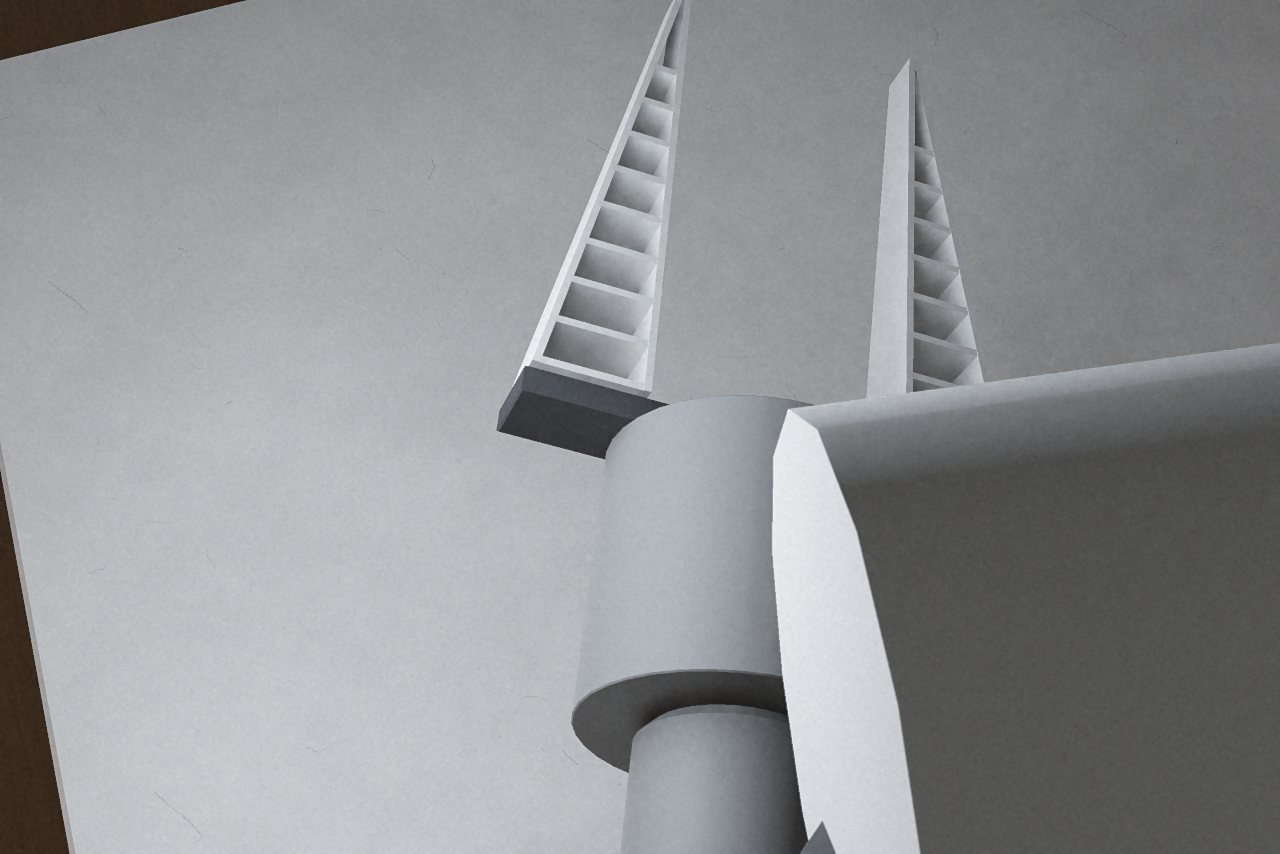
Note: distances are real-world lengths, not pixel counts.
- the spot at [507, 681] distance from the spot at [1192, 702]: 0.385m
- the spot at [897, 700] vs the spot at [507, 681] closest: The spot at [897, 700]
- the spot at [1175, 235] depth estimate: 0.647m
